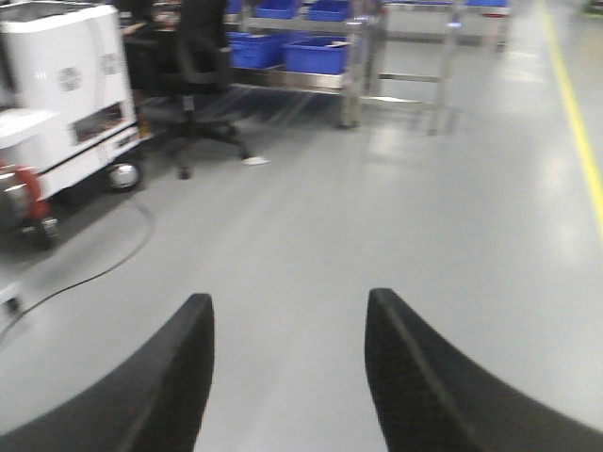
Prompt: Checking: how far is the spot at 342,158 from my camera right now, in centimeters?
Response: 255.6 centimeters.

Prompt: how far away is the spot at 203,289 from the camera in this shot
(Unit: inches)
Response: The camera is 63.6 inches from the spot at 203,289.

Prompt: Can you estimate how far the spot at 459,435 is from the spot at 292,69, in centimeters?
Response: Estimated: 278.1 centimeters.

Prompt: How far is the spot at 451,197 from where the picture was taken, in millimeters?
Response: It's about 2127 millimeters away.

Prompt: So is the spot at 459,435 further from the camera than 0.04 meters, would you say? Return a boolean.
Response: true

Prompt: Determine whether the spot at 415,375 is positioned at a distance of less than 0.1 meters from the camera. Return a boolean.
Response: true

